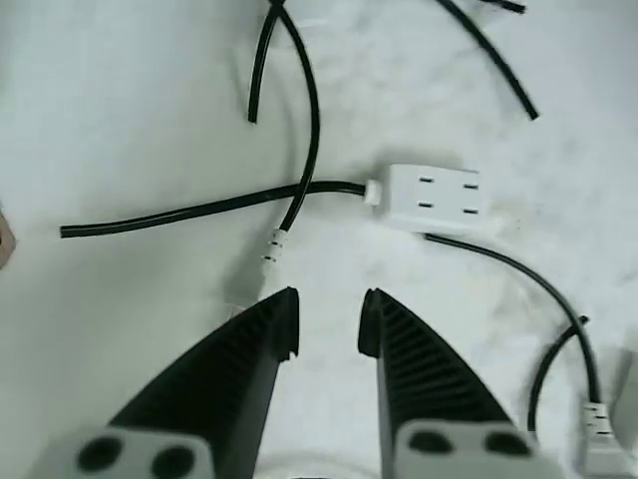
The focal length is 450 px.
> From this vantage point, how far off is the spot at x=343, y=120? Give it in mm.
Approx. 220mm.
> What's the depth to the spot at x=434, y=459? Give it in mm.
Approx. 72mm.
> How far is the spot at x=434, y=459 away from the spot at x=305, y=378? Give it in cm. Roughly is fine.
Approx. 13cm.
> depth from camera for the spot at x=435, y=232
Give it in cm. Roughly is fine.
Approx. 21cm.
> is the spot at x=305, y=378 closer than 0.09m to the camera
No.
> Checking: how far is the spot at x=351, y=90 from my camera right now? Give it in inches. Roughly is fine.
Approx. 9in.
